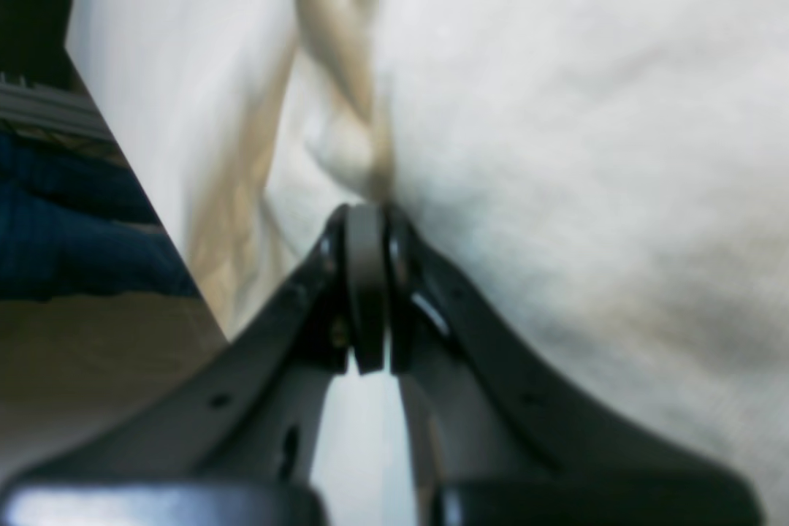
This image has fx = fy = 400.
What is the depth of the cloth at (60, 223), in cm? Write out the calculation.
True span ~ 27.2 cm
Endpoints: (58, 148), (62, 295)
Span in the image = sqrt((62 - 58)**2 + (295 - 148)**2) = 147 px
Depth = focal length * true span / span in the image = 400 * 27.2 / 147 = 74.0 cm
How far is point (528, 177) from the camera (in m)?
0.107
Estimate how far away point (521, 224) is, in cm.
11.0
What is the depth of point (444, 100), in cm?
12.2
